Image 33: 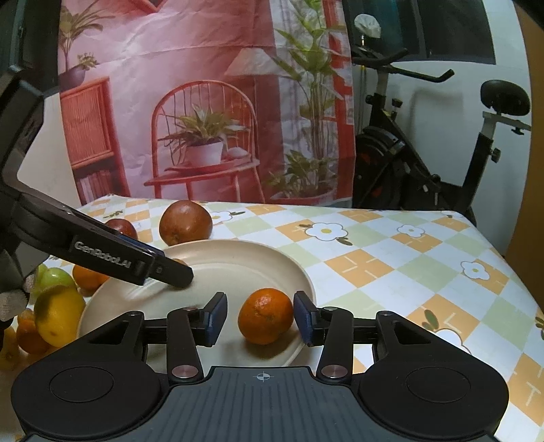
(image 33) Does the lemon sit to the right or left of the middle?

Left

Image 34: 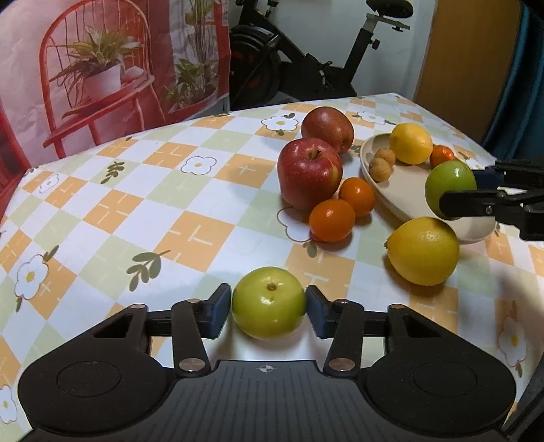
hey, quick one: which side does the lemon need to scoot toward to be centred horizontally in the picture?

Left

